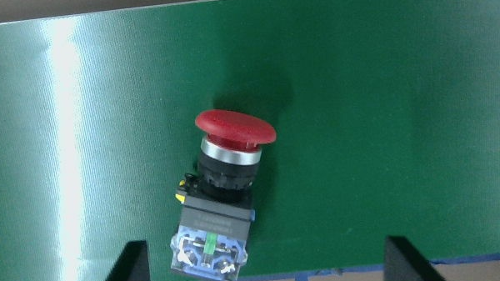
how far left right up down to get on the red button
Reply in plain English.
The lateral and vertical move bringing the gripper in line with the red button is 0.011 meters to the left and 0.044 meters up.
What is the projected distance from the fingertips to the red button along the approach direction? Reply in plain English.
Depth-wise, along the approach, the red button lies in front of the fingers by 0.025 meters.
